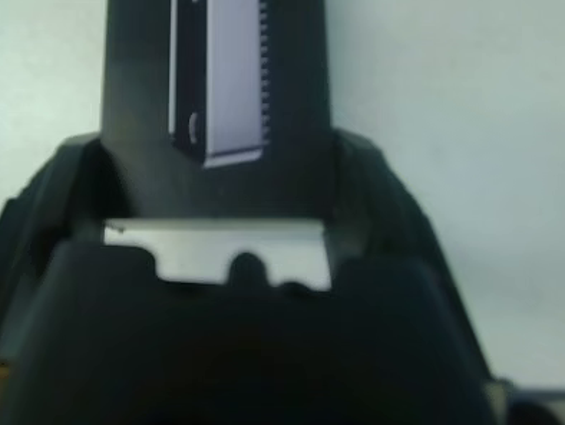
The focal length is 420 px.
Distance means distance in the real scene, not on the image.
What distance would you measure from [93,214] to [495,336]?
0.473 ft

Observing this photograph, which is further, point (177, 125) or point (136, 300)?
point (177, 125)

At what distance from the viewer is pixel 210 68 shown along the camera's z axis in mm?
98

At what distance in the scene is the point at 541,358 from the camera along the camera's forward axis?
0.556ft

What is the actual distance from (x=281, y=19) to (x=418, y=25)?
0.245 feet

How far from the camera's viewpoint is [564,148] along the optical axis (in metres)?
0.167

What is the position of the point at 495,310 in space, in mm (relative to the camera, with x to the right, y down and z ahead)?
(73, 34, 166)

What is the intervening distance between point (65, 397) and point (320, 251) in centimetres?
11.4

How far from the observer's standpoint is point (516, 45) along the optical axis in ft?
0.533

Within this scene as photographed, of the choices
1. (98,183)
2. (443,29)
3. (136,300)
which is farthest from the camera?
(443,29)

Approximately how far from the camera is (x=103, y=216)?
95mm

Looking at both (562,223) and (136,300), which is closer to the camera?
(136,300)

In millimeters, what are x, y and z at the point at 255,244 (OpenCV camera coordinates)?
(-9, 11, 146)

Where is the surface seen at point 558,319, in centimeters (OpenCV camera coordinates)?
(9.6, 3.7, 17.0)

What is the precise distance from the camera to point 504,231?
0.541 ft

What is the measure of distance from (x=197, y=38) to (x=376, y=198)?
0.184 feet

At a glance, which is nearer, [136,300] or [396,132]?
[136,300]

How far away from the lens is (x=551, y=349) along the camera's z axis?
170mm

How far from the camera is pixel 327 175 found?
0.102 meters

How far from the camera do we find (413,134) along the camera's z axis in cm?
15.7

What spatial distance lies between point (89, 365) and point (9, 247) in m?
0.039

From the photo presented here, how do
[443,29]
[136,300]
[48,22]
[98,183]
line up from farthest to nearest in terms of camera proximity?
[443,29] → [48,22] → [98,183] → [136,300]
